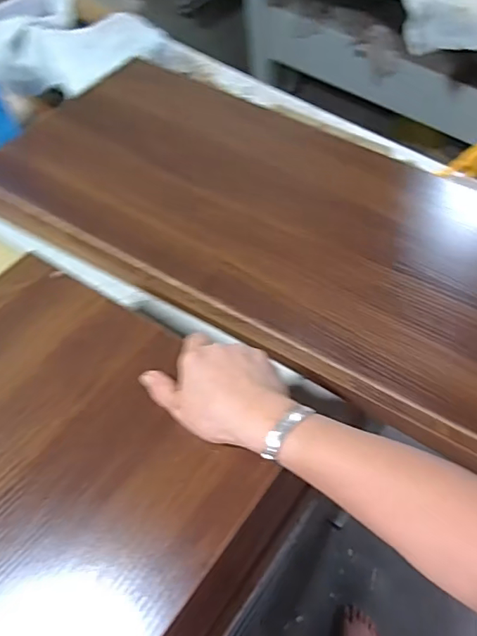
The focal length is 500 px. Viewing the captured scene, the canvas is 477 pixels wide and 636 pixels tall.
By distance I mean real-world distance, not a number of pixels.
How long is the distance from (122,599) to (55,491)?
105 millimetres

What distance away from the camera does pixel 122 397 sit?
474mm

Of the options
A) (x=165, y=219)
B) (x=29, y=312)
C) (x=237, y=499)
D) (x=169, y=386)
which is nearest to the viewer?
(x=237, y=499)

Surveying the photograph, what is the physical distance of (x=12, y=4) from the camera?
1.049m

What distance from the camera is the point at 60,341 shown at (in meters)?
0.524

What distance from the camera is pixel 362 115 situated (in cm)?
206.4

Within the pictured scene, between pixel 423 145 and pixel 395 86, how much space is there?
0.792 feet

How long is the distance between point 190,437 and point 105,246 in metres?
0.306

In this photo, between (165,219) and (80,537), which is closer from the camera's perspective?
(80,537)

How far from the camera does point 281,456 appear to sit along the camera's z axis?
0.368 metres

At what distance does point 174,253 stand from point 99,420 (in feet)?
0.801

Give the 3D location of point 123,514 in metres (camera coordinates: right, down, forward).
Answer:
(-0.085, 0.156, 0.411)

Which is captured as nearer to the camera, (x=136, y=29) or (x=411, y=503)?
(x=411, y=503)

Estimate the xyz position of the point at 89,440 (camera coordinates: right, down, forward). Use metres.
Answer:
(-0.119, 0.107, 0.453)

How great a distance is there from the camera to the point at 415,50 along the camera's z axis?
121.9cm

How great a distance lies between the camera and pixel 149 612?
14.45 inches

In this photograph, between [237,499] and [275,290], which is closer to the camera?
[237,499]

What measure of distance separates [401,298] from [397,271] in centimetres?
4.2

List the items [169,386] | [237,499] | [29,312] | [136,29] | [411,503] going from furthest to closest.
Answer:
[136,29]
[29,312]
[169,386]
[237,499]
[411,503]

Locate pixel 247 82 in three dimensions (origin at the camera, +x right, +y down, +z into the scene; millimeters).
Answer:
(32, -472, 1074)

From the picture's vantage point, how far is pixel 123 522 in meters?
0.407

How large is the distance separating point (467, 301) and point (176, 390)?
35.0cm

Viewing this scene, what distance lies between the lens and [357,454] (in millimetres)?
347
